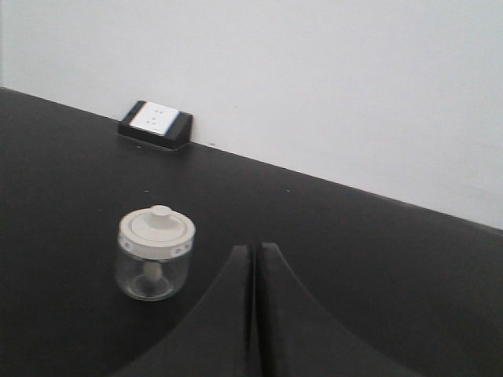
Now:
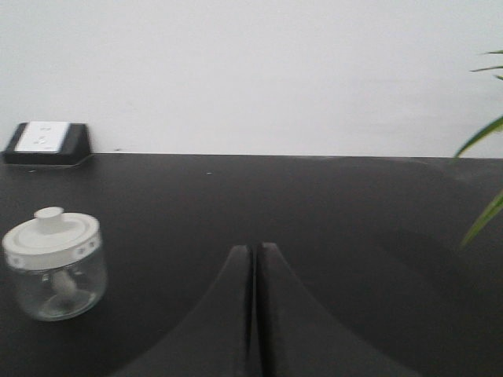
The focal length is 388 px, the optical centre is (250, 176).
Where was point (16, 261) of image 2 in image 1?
[127, 245]
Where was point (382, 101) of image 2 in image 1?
[482, 166]
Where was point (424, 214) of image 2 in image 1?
[493, 299]
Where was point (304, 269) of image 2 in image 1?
[359, 321]
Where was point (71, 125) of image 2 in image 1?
[180, 113]
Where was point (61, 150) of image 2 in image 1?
[167, 134]
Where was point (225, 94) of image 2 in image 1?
[323, 119]
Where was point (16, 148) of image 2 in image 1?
[131, 123]
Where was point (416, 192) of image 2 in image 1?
[492, 270]
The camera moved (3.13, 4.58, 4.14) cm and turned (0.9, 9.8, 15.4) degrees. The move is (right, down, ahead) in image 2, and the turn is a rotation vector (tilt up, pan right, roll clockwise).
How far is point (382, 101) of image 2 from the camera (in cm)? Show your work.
Same point in image 1: (482, 166)
Lens distortion: small
Corrected for the turn = (482, 166) rotated by (-0.9, -9.8, -15.4) degrees = (391, 125)
Parallax in y = 125 - 101 = 24 px
Pixels from centre = 125 - 176 = -51 px
Depth = (focal length × move down - pixels from centre × move ahead) / parallax = (388 × 4.58 - (-51) × 4.14) / 24 = (1777.04 - (-211.14)) / 24 = 1988.18 / 24 = 82.8 cm
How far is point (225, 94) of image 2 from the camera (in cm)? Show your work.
Same point in image 1: (323, 119)
Lens distortion: small
Corrected for the turn = (323, 119) rotated by (-0.9, -9.8, -15.4) degrees = (240, 118)
Parallax in y = 118 - 94 = 24 px
Pixels from centre = 118 - 176 = -58 px
Depth = (focal length × move down - pixels from centre × move ahead) / parallax = (388 × 4.58 - (-58) × 4.14) / 24 = (1777.04 - (-240.12)) / 24 = 2017.16 / 24 = 84.0 cm
